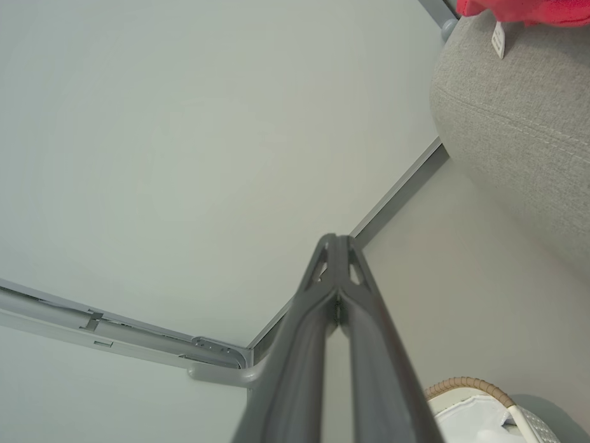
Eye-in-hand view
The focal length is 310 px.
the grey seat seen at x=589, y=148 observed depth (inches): 6
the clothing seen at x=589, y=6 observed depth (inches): 5
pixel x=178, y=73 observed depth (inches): 21
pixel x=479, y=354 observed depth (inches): 18
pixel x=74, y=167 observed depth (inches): 24
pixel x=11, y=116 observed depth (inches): 21
